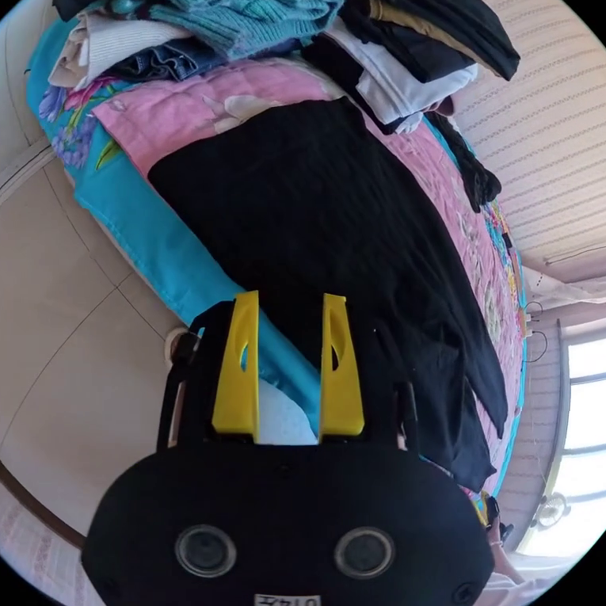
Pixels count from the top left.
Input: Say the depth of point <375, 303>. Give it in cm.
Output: 22.6cm
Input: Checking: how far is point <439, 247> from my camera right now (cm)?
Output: 32.9cm
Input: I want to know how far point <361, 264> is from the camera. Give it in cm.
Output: 22.5cm
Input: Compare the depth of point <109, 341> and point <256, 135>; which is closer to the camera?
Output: point <256, 135>
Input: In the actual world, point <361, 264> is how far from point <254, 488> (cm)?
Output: 21.4cm
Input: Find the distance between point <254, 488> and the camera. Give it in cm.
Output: 4.2cm
